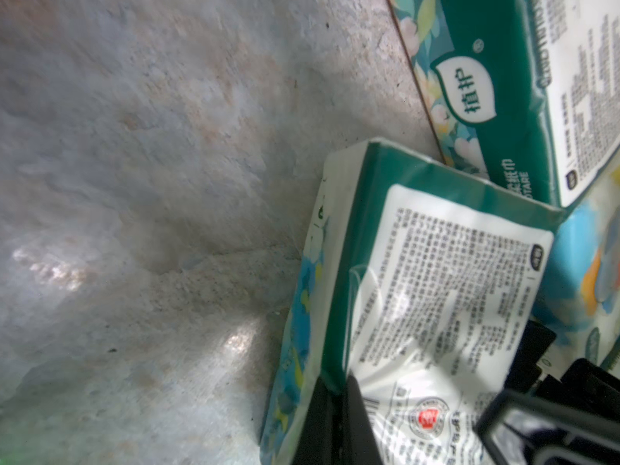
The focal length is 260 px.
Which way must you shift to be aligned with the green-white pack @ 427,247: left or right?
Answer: From what I can see, right.
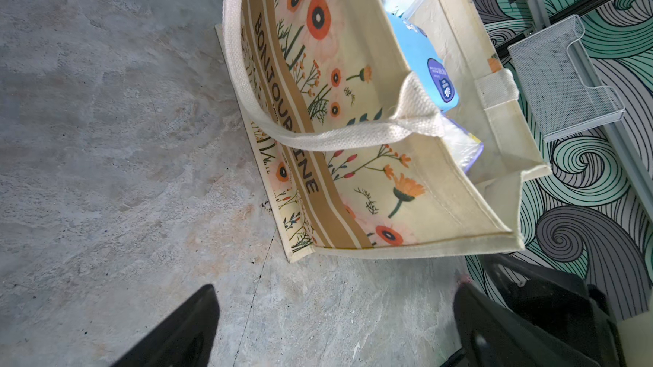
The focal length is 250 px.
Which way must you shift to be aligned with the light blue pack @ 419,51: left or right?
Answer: From what I can see, right.
